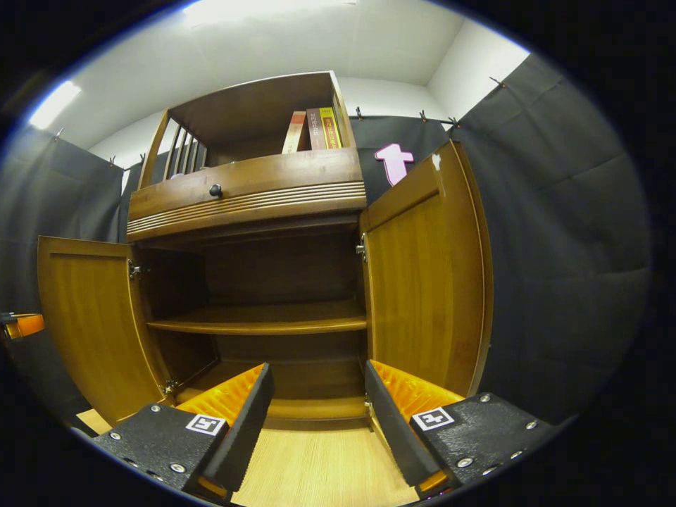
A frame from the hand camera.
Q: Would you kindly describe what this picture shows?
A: A fisheye view from a gripper shows a brown wooden cabinet with its doors open and empty shelves inside, a few books on top, and dark curtains around it.
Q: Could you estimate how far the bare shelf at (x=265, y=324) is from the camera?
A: 47.1 cm
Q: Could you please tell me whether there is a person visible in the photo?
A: No, nobody is visible.
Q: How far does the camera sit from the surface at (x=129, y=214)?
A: 38.8 cm
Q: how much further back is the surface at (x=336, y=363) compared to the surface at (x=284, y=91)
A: 18.8 cm
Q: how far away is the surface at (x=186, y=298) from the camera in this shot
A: 63.5 cm
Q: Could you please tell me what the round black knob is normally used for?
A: Pulling open the drawer
